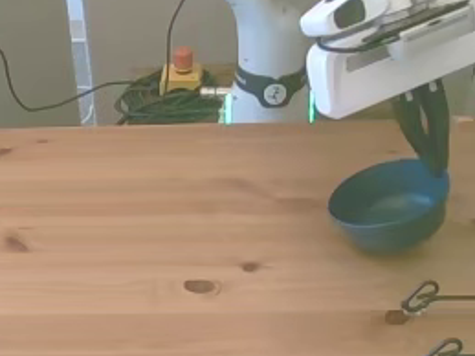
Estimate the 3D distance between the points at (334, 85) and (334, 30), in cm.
5.4
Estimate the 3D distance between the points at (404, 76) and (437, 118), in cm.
6.0
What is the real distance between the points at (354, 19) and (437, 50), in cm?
9.9
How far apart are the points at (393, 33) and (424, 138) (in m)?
0.11
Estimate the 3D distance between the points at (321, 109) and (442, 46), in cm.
13.3
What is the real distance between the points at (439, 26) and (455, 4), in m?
0.03
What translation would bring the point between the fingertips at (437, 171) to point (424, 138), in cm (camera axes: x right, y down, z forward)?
-2.1, -3.3, -2.2
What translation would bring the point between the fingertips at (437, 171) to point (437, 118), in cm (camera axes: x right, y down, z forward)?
-0.9, -5.3, -2.3
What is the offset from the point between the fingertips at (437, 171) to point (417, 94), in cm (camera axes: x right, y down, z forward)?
-3.2, -7.6, -3.2
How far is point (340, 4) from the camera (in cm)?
67.2
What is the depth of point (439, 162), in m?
0.74
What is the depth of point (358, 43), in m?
0.68
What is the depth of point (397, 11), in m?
0.67
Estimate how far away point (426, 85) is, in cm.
71.7
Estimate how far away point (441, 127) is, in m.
0.73
